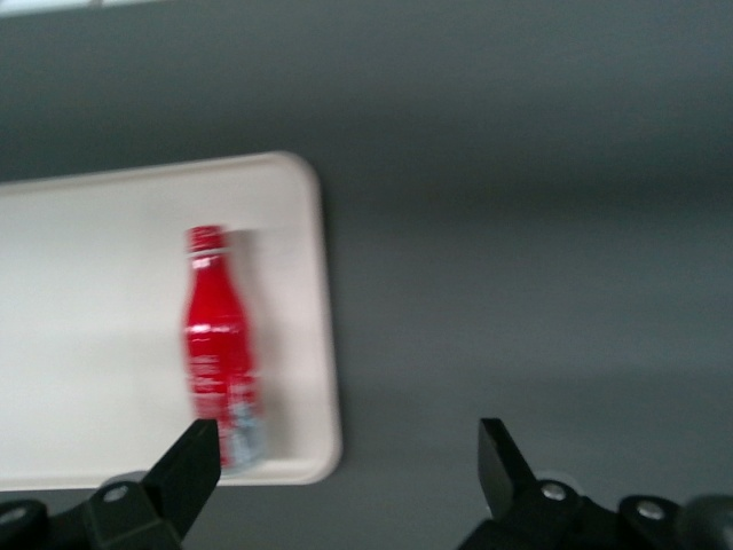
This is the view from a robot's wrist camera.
Question: Q: distance between pixel (123, 290) and pixel (577, 253)? Give it in inches.
Answer: My estimate is 15.1 inches.

Question: depth of pixel (649, 126)
Give it in inches.
Answer: It's about 13.5 inches away.

Question: What's the as-the-crow-flies distance from pixel (347, 83) to pixel (636, 314)? Give it in inches.
Answer: About 11.7 inches.

Question: For this image, determine the depth of pixel (510, 204). Give it in inches.
Answer: I'd estimate 13.9 inches.

Question: What's the camera depth reading for pixel (123, 290)? Give it in inches.
Answer: About 15.2 inches.

